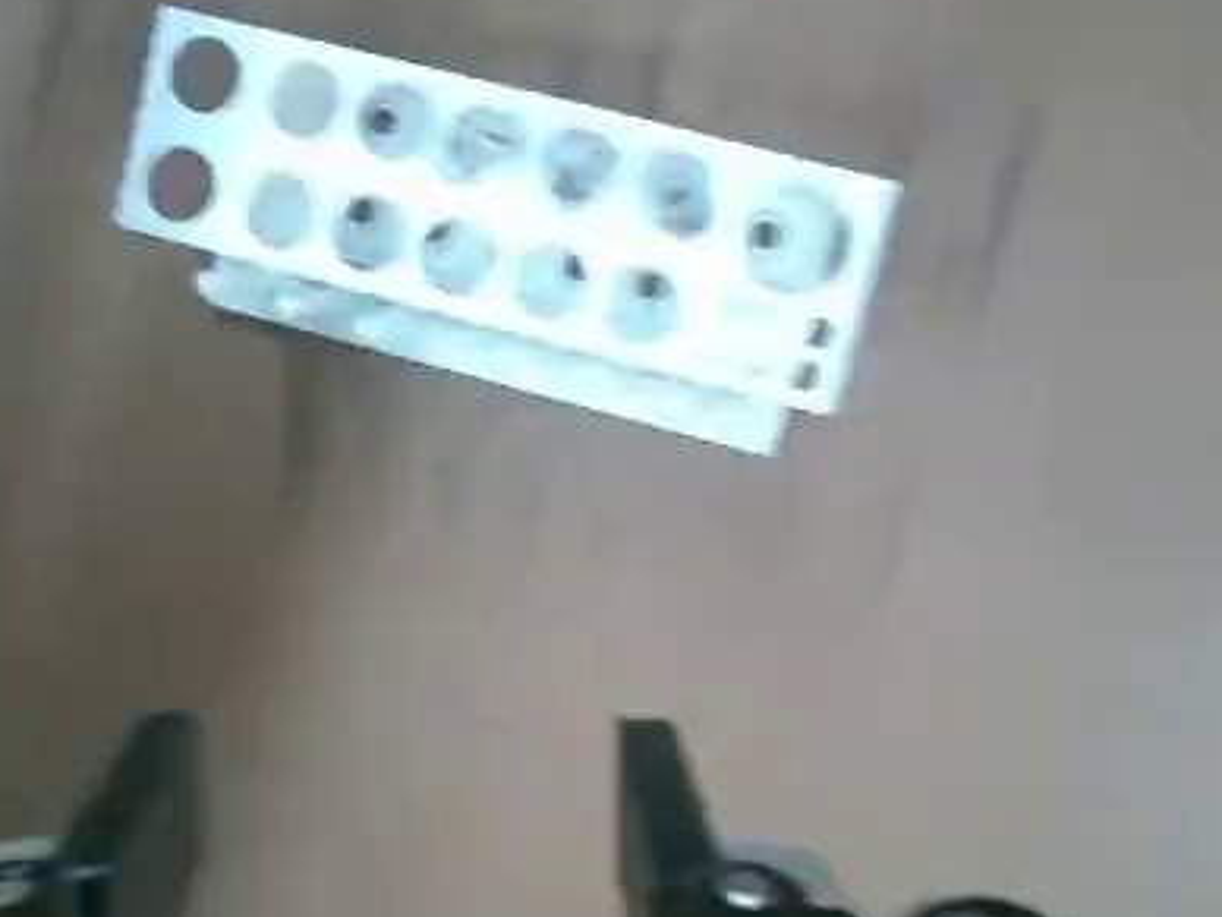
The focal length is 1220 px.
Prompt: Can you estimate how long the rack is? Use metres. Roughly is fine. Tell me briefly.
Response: Approximately 0.23 m.

